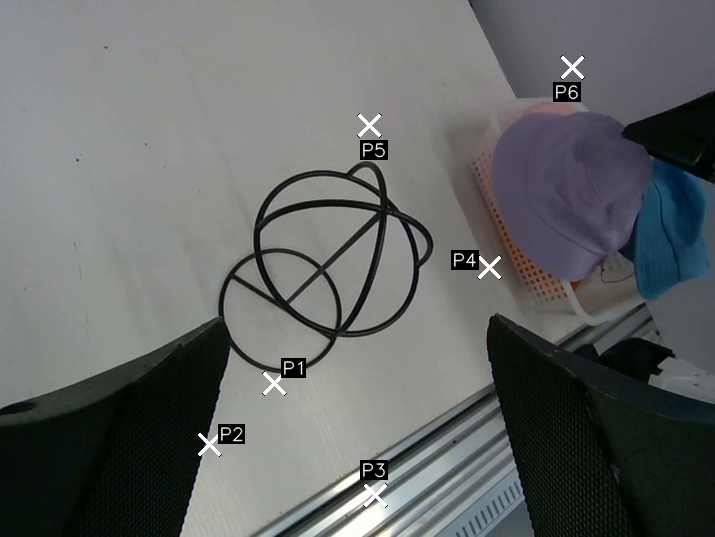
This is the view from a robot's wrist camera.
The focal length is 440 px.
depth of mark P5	65.0 centimeters
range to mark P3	48.5 centimeters
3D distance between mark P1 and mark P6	79.1 centimeters
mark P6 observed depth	82.2 centimeters
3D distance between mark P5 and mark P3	49.5 centimeters
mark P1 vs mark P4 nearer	Mark P1
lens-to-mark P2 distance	42.4 centimeters
